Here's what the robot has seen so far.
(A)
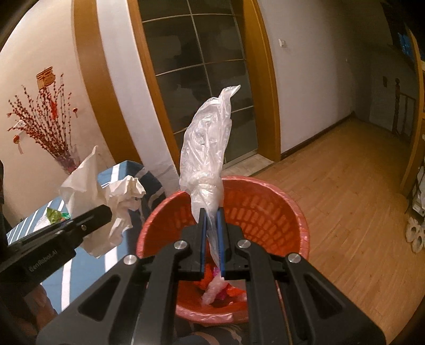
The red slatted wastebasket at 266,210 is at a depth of 32 cm.
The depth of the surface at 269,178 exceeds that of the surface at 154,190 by 77 cm.
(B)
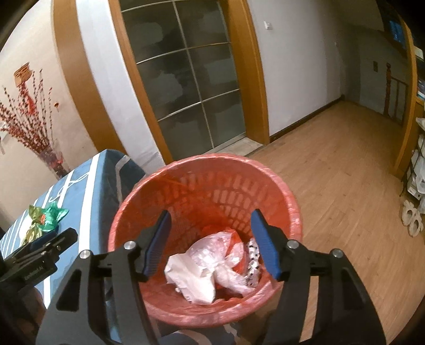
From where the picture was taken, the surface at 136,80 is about 75 cm away.
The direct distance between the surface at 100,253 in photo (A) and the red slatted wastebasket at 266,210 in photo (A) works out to 30 cm.
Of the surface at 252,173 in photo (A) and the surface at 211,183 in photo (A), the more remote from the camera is the surface at 252,173 in photo (A).
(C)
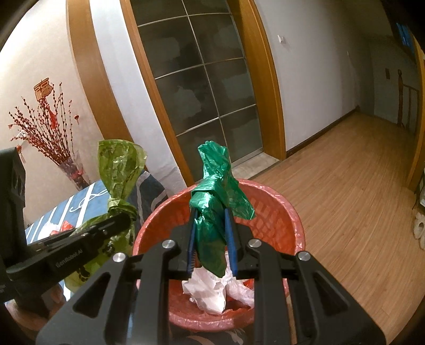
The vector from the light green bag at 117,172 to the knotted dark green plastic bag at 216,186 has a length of 12 cm.
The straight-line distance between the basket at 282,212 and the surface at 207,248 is 19 cm.
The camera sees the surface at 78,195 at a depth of 49 cm.
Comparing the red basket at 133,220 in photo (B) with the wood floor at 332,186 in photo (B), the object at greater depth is the wood floor.
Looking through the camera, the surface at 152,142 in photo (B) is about 100 cm away.
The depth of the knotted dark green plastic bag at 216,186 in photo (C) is 13 cm.
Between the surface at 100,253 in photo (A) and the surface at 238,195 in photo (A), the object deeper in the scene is the surface at 238,195 in photo (A).
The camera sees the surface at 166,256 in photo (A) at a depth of 7 cm.
